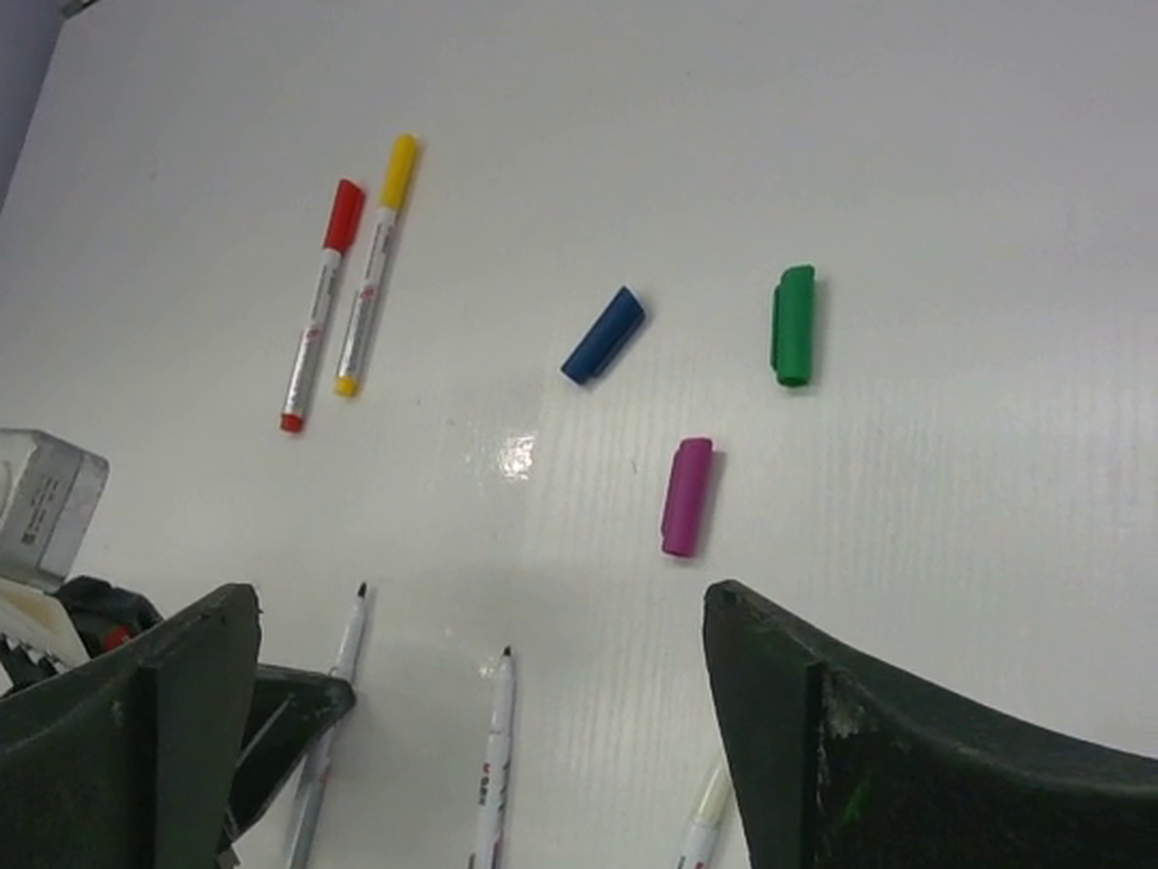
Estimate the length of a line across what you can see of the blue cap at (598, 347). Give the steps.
Real size ≈ 4.0 cm
Edges: (573, 381), (636, 299)
Size in pixels = √((636 − 573)² + (381 − 299)²) = 103 px
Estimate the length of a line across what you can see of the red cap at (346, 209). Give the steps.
Real size ≈ 3.8 cm
Edges: (336, 249), (353, 182)
Size in pixels = √((353 − 336)² + (249 − 182)²) = 69 px
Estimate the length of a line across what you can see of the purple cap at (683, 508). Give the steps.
Real size ≈ 4.2 cm
Edges: (675, 554), (696, 438)
Size in pixels = √((696 − 675)² + (554 − 438)²) = 118 px
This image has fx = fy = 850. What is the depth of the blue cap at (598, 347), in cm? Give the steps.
Distance from the camera = focal length × real size / size in pixels = 850 × 4.0 / 103 = 33.0 cm
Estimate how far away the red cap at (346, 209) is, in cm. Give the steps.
Distance from the camera = focal length × real size / size in pixels = 850 × 3.8 / 69 = 46.8 cm
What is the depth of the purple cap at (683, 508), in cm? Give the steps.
Distance from the camera = focal length × real size / size in pixels = 850 × 4.2 / 118 = 30.3 cm
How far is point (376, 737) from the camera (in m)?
0.350
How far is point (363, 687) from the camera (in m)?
0.361
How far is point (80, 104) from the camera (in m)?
0.703
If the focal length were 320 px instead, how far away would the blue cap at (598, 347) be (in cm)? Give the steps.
Distance from the camera = focal length × real size / size in pixels = 320 × 4.0 / 103 = 12.4 cm
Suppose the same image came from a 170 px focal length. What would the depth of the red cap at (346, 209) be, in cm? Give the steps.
Distance from the camera = focal length × real size / size in pixels = 170 × 3.8 / 69 = 9.4 cm
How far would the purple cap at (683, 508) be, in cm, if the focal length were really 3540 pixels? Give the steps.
Distance from the camera = focal length × real size / size in pixels = 3540 × 4.2 / 118 = 126.0 cm
